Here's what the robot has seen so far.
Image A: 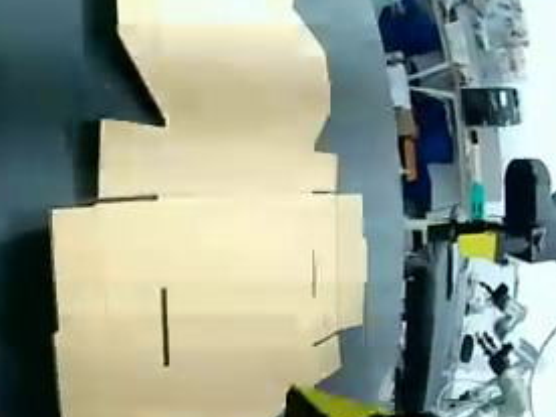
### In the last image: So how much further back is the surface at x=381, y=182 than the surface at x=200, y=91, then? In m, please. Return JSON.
{"estimate_m": 0.381}

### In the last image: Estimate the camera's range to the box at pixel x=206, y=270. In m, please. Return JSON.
{"estimate_m": 0.245}

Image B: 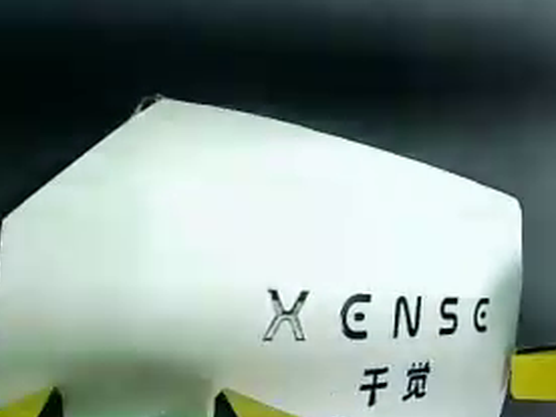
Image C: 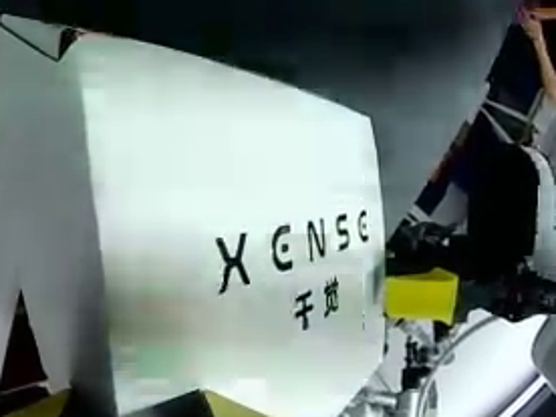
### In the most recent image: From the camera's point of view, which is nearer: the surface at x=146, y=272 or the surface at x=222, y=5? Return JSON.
{"estimate": "surface at x=146, y=272"}

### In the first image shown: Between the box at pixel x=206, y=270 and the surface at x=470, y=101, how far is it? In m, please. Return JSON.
{"estimate_m": 4.376}

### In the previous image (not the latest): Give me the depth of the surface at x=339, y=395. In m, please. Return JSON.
{"estimate_m": 0.135}

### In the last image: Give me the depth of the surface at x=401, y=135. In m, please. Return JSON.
{"estimate_m": 0.443}

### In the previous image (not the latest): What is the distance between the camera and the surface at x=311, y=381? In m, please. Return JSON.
{"estimate_m": 0.129}

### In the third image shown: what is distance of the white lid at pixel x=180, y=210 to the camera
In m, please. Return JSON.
{"estimate_m": 0.110}

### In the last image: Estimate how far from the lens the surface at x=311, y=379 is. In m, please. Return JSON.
{"estimate_m": 0.174}

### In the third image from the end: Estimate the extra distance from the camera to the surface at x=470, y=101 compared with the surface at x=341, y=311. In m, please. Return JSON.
{"estimate_m": 3.493}

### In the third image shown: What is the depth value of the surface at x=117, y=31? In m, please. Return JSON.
{"estimate_m": 0.135}

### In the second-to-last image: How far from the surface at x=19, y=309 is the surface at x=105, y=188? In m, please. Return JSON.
{"estimate_m": 0.039}

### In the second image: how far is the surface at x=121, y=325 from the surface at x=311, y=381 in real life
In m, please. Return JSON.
{"estimate_m": 0.064}

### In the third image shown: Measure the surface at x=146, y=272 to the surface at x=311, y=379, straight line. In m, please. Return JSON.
{"estimate_m": 0.105}

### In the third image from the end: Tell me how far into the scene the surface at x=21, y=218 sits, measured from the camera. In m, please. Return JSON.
{"estimate_m": 0.144}

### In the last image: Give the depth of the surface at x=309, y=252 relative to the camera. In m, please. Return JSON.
{"estimate_m": 0.170}

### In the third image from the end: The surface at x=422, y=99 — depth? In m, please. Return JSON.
{"estimate_m": 4.144}

